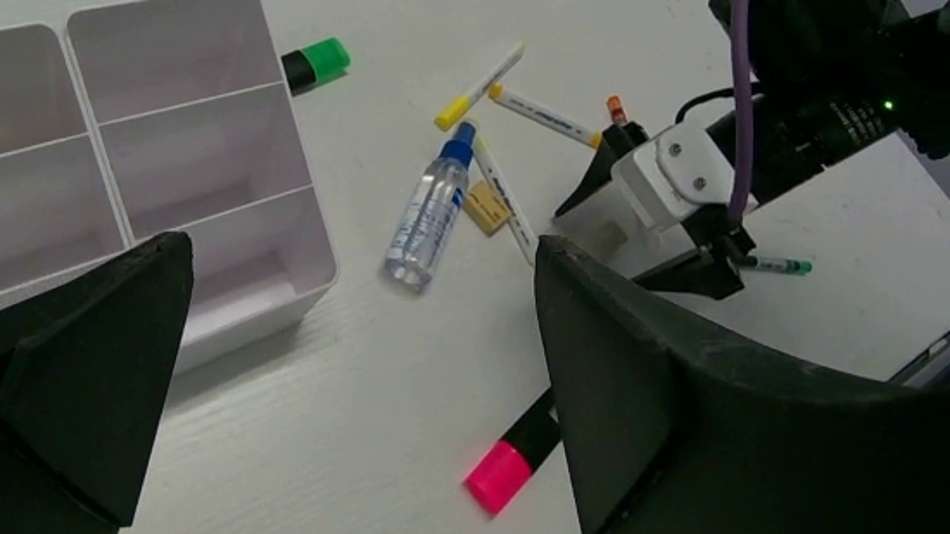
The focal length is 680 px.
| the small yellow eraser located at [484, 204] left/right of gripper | right |
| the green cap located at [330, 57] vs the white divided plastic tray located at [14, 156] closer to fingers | the white divided plastic tray |
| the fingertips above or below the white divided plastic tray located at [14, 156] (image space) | below |
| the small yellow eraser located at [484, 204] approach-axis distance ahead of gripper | 8 in |
